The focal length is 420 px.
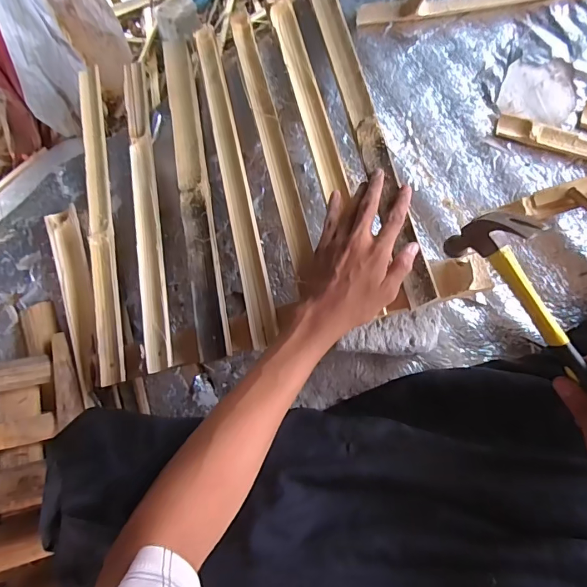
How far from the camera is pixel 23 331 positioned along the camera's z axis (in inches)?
24.67

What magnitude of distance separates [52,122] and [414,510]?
3.994 feet

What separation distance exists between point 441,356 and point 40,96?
3.545ft

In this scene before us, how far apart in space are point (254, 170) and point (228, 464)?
1.338ft

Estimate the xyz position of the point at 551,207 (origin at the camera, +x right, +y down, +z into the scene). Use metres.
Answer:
(0.334, -0.112, 0.548)

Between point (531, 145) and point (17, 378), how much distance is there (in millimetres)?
766

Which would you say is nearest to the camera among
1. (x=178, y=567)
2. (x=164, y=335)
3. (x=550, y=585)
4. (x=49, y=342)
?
(x=178, y=567)

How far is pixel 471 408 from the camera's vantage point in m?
0.463

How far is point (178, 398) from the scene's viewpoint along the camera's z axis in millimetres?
606

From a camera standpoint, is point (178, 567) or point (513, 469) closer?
point (178, 567)

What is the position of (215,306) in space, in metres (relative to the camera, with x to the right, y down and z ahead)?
(-0.100, 0.017, 0.540)

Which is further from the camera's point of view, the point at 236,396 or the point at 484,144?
the point at 484,144

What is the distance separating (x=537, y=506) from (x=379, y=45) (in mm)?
600

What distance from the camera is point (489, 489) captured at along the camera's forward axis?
411mm

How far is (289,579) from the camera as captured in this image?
0.376 m

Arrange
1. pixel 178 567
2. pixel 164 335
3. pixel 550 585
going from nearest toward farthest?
pixel 178 567 → pixel 550 585 → pixel 164 335

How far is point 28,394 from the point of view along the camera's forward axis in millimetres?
595

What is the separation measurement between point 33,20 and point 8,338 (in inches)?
26.99

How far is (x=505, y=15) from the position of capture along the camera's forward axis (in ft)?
1.904

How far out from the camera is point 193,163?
0.617m

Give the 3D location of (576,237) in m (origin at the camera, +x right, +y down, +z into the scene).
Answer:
(0.372, -0.074, 0.555)

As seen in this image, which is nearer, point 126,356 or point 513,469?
point 513,469

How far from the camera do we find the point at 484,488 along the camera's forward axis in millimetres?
413
